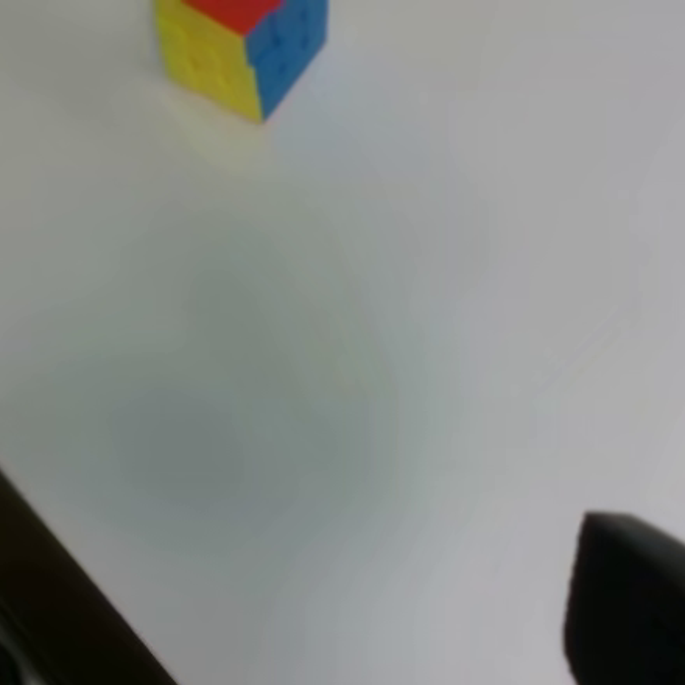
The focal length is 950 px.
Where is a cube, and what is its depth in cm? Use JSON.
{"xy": [242, 45], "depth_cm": 38.0}
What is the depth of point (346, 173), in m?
0.411
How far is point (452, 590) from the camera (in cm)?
34.3
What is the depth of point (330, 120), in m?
0.422
